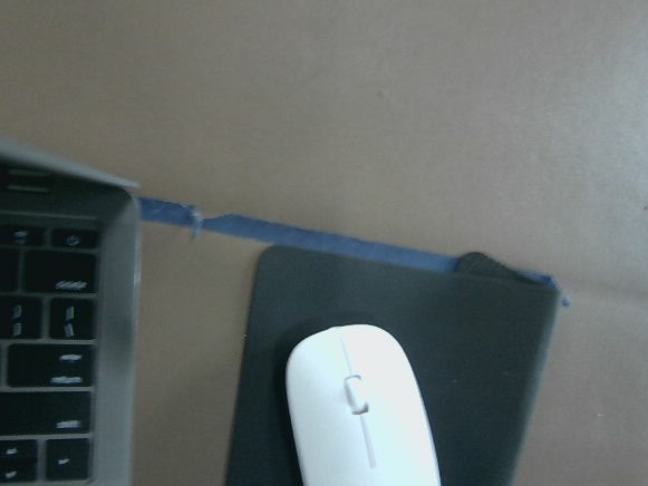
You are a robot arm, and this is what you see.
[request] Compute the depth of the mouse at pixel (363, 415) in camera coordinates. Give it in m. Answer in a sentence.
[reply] The mouse at pixel (363, 415) has a depth from the camera of 0.219 meters.
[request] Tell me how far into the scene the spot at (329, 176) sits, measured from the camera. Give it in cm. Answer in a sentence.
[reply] From where the picture was taken, the spot at (329, 176) is about 24.2 centimeters away.
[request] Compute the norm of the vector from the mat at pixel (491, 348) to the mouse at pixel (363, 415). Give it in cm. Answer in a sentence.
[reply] The estimated distance from the mouse at pixel (363, 415) to the mat at pixel (491, 348) is 7.4 centimeters.
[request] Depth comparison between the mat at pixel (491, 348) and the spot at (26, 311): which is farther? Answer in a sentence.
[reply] Ranking the mat at pixel (491, 348) and the spot at (26, 311) by depth, the farther comes out as the mat at pixel (491, 348).
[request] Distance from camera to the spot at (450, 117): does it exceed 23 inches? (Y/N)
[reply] N
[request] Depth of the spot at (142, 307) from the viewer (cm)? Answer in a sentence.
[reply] The spot at (142, 307) has a depth from the camera of 21.9 centimeters.
